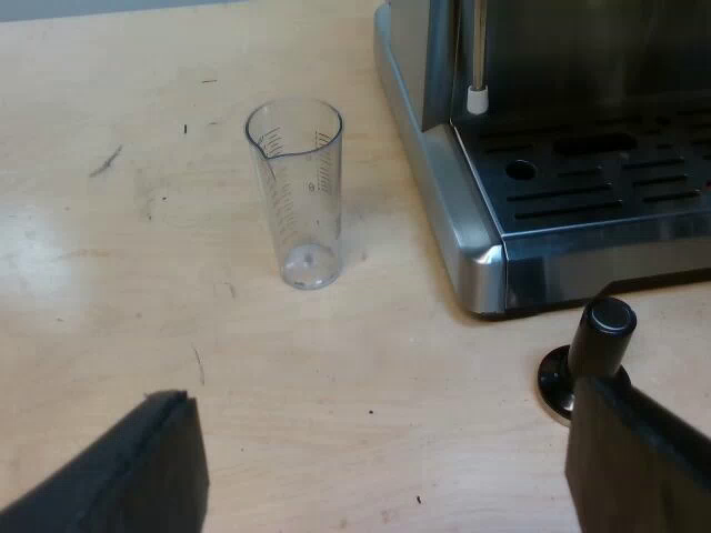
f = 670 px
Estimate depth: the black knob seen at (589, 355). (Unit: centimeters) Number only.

33.9

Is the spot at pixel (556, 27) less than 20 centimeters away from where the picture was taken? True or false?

false

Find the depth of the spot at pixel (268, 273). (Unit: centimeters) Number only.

44.2

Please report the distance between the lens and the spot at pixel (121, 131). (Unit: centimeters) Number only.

54.4

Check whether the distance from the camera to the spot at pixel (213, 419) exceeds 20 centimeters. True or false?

true

